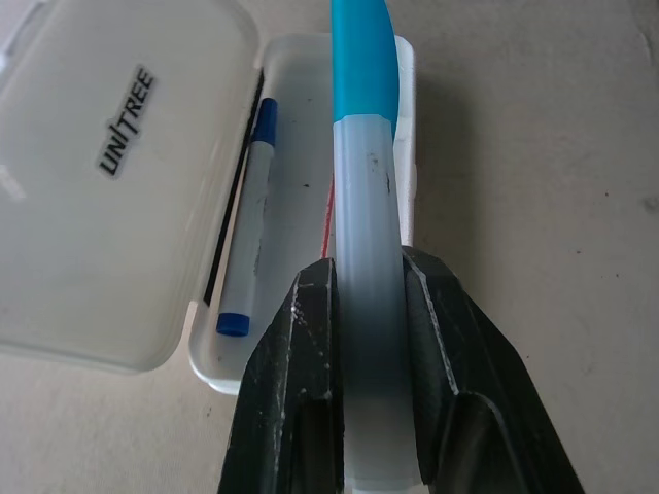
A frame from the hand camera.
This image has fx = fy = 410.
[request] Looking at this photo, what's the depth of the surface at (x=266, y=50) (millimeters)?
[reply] 224
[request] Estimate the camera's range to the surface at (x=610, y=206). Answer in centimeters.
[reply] 18.6
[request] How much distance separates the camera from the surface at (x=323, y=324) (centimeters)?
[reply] 6.6
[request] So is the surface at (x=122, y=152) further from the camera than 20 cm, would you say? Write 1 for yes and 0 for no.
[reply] 0
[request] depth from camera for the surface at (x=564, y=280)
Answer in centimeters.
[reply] 16.9
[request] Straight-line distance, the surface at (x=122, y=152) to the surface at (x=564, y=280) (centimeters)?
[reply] 17.6
